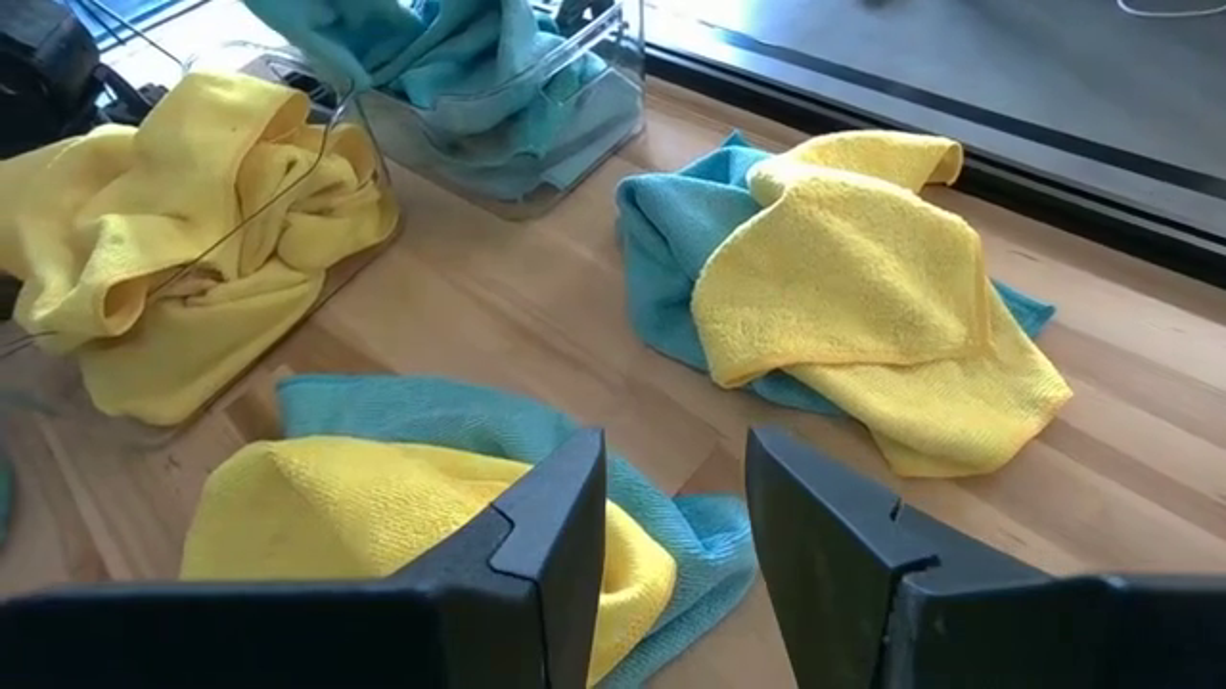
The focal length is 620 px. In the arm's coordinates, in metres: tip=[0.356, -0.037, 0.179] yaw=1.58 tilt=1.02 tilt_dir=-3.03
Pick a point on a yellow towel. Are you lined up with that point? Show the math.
Yellow towel: pixel (845, 295)
Where the gripper would land, going straight down: (730, 658)
Gap right in the image ≈ 0.072 m
Gap up in the image ≈ 0.147 m
Image right, in the arm's axes = (cos(yaw), sin(yaw)) = (cos(1.58), sin(1.58)) = (-0.009, 1.000)
Image up, in the arm's axes = (-sin(yaw), cos(yaw)) = (-1.000, -0.009)
Move = gap right × image right + gap up × image up = 0.072 × (-0.009, 1.000) + 0.147 × (-1.000, -0.009) = (-0.148, 0.071) m
New position = tip + move = (0.356, -0.037) + (-0.148, 0.071) = (0.208, 0.034) m
Length of the move = √((-0.148)² + 0.071²) = 0.164 m
Lined up (within 0.02 m)? 0.164 ≥ 0.02, so no
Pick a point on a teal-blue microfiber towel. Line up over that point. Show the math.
Teal-blue microfiber towel: pixel (445, 412)
Where the gripper would land, going straight down: (730, 658)
Gap right in the image ≈ -0.132 m
Gap up in the image ≈ 0.113 m
Image right, in the arm's axes = (cos(yaw), sin(yaw)) = (cos(1.58), sin(1.58)) = (-0.009, 1.000)
Image up, in the arm's axes = (-sin(yaw), cos(yaw)) = (-1.000, -0.009)
Move = gap right × image right + gap up × image up = -0.132 × (-0.009, 1.000) + 0.113 × (-1.000, -0.009) = (-0.112, -0.133) m
New position = tip + move = (0.356, -0.037) + (-0.112, -0.133) = (0.244, -0.170) m
Length of the move = √((-0.112)² + (-0.133)²) = 0.174 m
Lined up before moving (within 0.02 m)? 0.174 ≥ 0.02, so no
